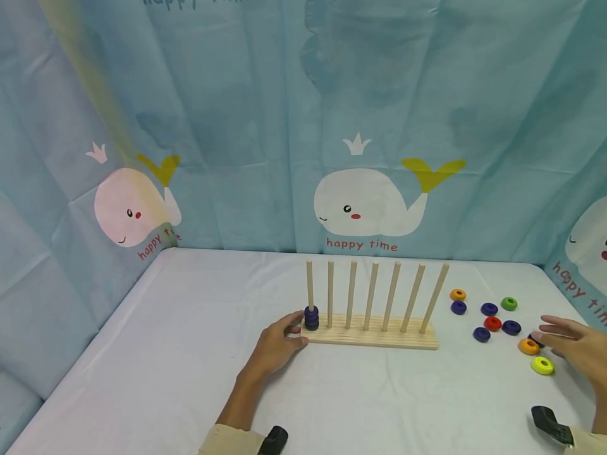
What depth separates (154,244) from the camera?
0.799 metres

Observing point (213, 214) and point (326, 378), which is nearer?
point (326, 378)

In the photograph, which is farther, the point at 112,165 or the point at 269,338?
the point at 112,165

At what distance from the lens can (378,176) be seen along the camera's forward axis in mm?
640

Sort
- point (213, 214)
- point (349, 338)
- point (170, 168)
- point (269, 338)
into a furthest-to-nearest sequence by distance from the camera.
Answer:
point (213, 214) > point (170, 168) > point (349, 338) > point (269, 338)

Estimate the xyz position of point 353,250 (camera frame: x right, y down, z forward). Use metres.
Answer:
(0.134, 0.069, 0.798)

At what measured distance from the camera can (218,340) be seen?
0.597m

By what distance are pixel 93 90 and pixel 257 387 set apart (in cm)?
67.6

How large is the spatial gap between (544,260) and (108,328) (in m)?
1.040

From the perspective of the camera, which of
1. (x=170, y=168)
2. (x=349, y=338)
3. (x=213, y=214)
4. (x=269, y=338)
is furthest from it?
(x=213, y=214)

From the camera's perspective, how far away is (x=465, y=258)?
0.783m

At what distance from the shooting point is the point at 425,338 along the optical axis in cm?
58.2

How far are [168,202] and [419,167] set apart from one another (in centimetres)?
59.3

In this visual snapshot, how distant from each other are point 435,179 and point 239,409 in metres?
0.582

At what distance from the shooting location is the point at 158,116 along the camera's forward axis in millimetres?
580

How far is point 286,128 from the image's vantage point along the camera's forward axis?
1.943 ft

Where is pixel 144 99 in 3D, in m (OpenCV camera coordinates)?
(-0.309, -0.278, 0.560)

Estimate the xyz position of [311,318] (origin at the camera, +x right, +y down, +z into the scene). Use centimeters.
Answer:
(1.5, 19.9, 57.6)

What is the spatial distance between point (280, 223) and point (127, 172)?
39.1cm

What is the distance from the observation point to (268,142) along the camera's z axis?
0.619 m

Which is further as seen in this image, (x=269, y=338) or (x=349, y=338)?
(x=349, y=338)

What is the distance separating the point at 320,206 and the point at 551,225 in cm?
53.2

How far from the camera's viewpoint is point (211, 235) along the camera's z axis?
0.796 m
